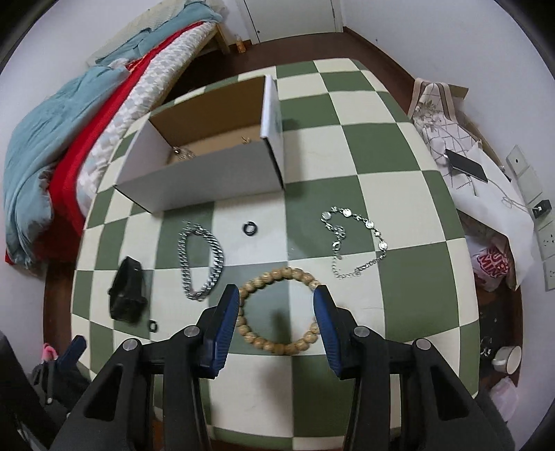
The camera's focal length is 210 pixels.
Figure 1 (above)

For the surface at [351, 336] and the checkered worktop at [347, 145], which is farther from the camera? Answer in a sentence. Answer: The checkered worktop at [347, 145] lies farther out.
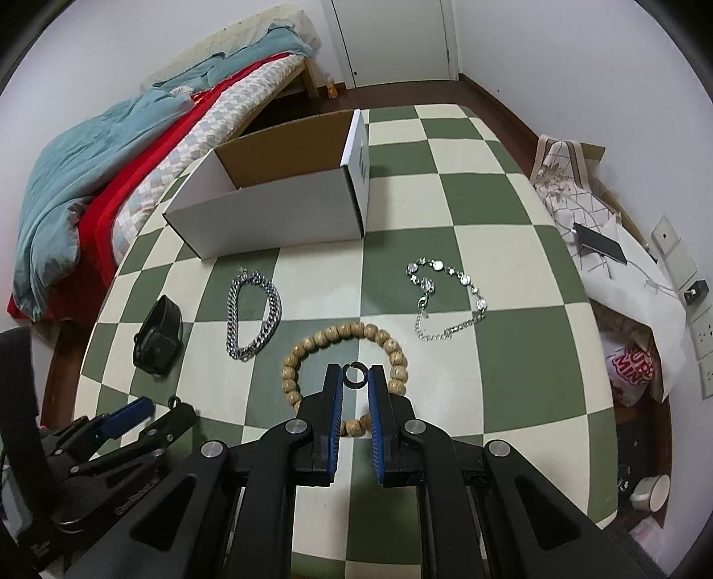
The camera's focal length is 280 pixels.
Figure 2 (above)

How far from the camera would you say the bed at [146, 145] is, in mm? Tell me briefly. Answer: Roughly 525 mm.
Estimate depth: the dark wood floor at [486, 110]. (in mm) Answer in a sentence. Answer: It's roughly 1196 mm from the lens.
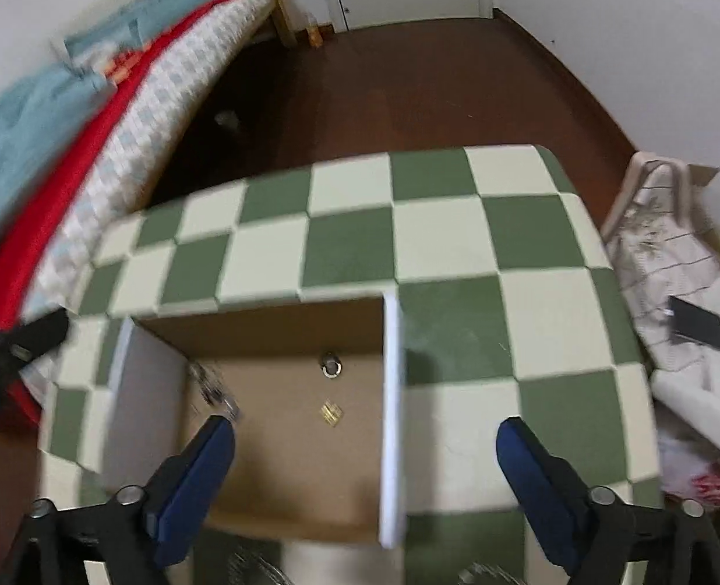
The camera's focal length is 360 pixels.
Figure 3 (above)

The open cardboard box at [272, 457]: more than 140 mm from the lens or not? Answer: yes
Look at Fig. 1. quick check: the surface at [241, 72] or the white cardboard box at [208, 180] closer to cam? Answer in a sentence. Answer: Pretty sure it's the white cardboard box at [208, 180].
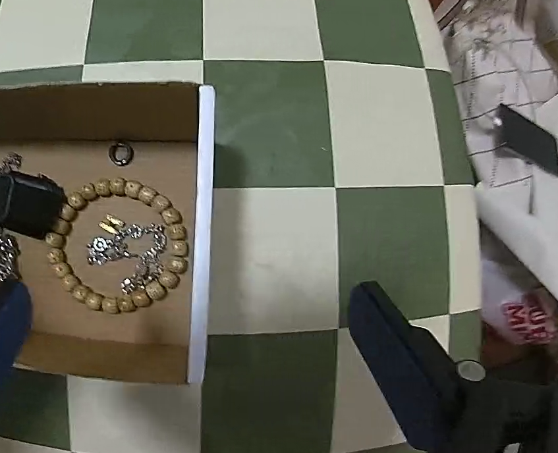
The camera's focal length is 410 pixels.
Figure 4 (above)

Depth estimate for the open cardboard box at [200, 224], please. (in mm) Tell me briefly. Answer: 146 mm.
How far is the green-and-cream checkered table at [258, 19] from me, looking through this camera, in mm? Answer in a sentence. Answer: The camera is 234 mm from the green-and-cream checkered table at [258, 19].
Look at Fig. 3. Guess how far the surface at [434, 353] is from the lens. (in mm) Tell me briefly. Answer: Looks like 228 mm.
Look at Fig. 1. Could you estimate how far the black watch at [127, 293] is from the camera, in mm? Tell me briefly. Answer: Estimated at 175 mm.
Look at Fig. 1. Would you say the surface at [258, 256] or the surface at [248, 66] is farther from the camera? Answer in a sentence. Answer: The surface at [248, 66] is farther.
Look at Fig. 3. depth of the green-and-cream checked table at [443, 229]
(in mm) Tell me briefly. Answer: Close to 276 mm.
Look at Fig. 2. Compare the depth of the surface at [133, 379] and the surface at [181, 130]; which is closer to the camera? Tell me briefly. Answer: The surface at [133, 379], it seems.
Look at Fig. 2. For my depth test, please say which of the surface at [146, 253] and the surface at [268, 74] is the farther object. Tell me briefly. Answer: Probably the surface at [268, 74].
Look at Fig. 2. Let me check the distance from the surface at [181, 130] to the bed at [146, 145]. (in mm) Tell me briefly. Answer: Somewhere around 123 mm.
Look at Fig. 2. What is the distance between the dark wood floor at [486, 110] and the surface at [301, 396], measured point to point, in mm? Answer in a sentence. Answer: That's roughly 1786 mm.
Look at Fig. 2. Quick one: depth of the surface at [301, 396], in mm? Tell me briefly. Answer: 163 mm.
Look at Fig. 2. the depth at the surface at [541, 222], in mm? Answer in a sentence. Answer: The depth is 194 mm.
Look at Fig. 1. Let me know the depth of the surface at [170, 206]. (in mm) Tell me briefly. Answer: Approximately 229 mm.
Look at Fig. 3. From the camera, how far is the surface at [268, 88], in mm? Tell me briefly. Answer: Depth: 1423 mm.
